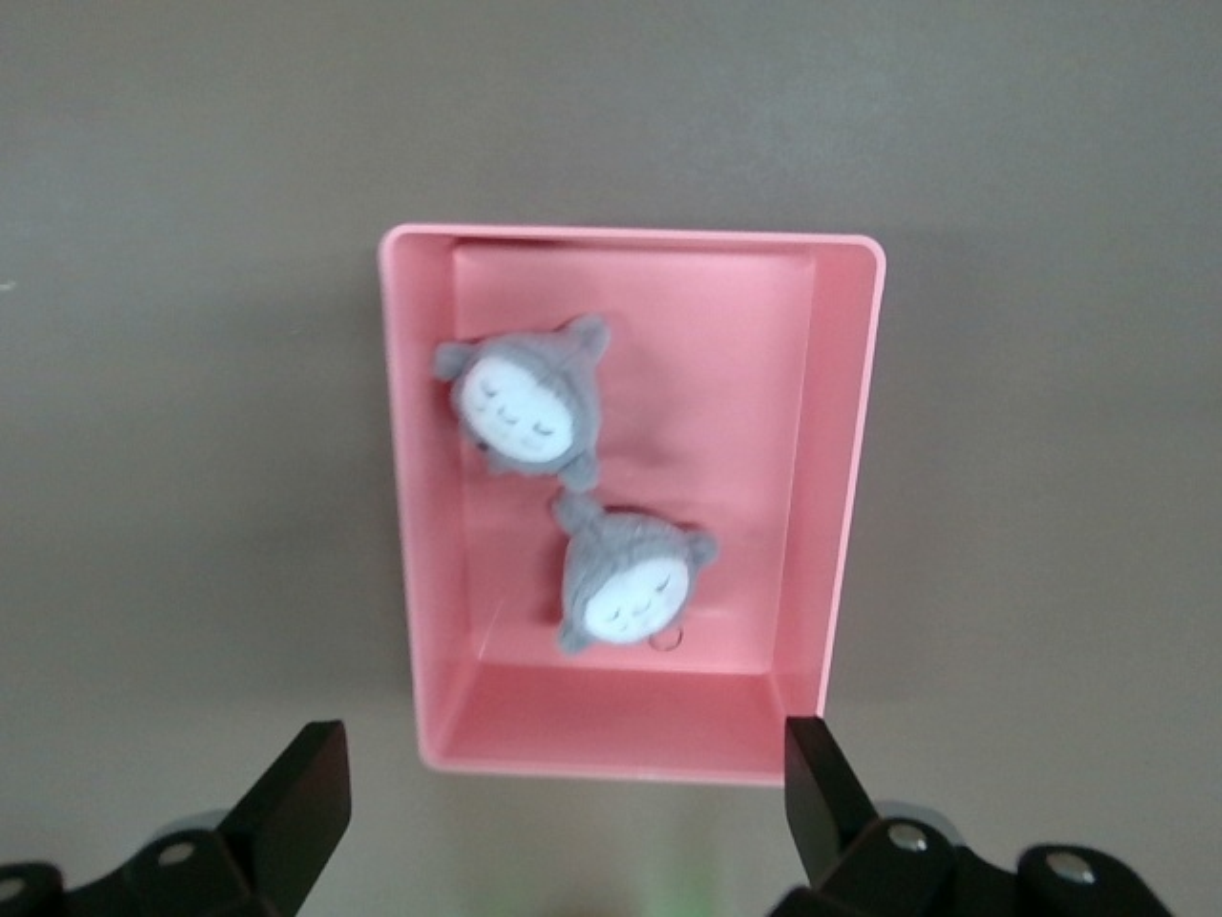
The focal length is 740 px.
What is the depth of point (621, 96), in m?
0.41
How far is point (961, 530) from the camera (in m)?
0.49
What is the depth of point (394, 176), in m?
0.43
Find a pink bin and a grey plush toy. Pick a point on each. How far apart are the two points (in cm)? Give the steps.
Pink bin: at (736, 363), depth ~ 46.2 cm
Grey plush toy: at (524, 396), depth ~ 39.8 cm
Difference in the image plane ~ 12.7 cm
Depth difference = 46.2 - 39.8 = 6.4 cm
Total distance = sqrt(difference in the image plane**2 + depth difference**2) = sqrt(12.7**2 + 6.4**2) = 14.2 cm
